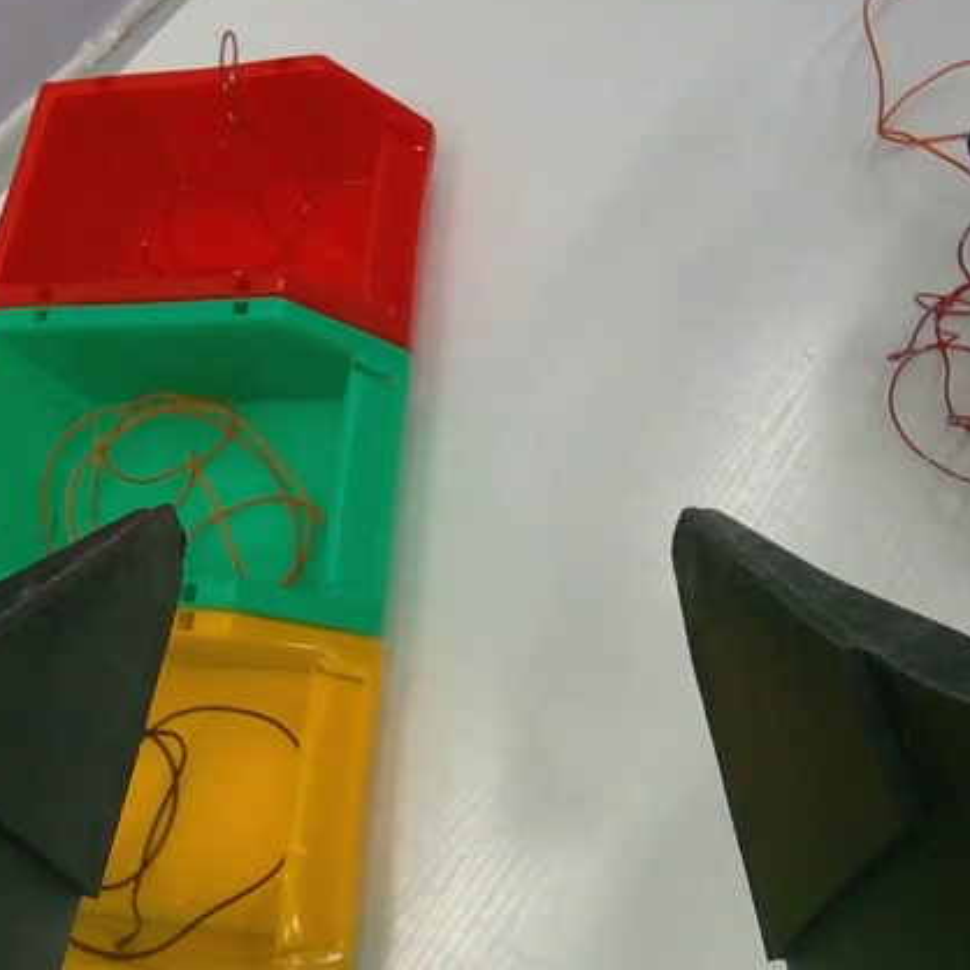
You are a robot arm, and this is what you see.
- How far in front of the tool tip does the red plastic bin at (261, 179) sit along the gripper's pointing direction, ignoring sideways offset (inches)? Format: JSON
- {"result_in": 11.8}
- How much left-right adjustment before the fingers are lined up with the red plastic bin (inches)? Format: JSON Count right as positive.
- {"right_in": -3.7}
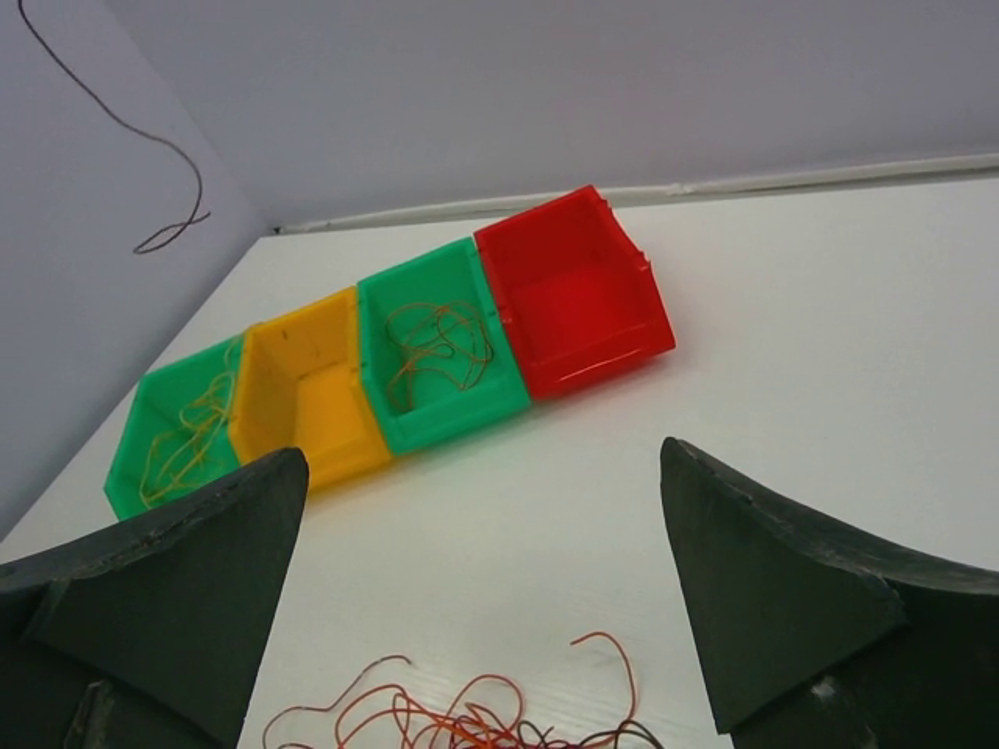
- How far in front of the tool tip does the red plastic bin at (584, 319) sit along the gripper's pointing direction, ignoring sideways offset (inches)? Format: JSON
- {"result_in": 12.5}
- How much left-right adjustment before the fingers are lined up with the red plastic bin (inches)? Format: JSON Use signs: + is right.
- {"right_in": 3.2}
